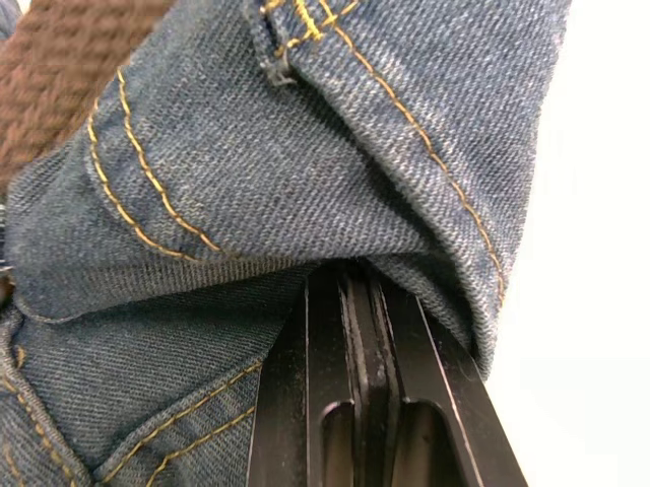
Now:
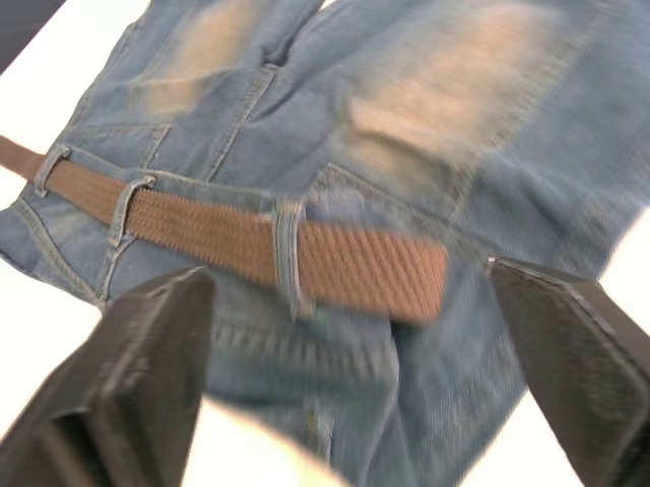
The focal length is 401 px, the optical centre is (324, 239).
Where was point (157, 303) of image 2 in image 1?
on the gripper
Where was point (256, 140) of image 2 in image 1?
out of view
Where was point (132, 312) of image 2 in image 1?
on the gripper
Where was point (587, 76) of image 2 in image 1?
out of view
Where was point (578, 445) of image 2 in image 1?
on the gripper
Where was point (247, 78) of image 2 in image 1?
out of view
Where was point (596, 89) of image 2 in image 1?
out of view
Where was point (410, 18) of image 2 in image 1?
out of view
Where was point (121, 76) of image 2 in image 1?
out of view
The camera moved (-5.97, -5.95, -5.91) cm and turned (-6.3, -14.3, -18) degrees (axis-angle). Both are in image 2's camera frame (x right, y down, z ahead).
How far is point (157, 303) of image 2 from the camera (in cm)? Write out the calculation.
Match in image 1: it moves with the camera, so can't triangulate
Depth ≈ 7.4 cm
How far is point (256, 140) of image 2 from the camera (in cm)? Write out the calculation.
Match in image 1: out of view, so can't triangulate
Depth ≈ 29.7 cm
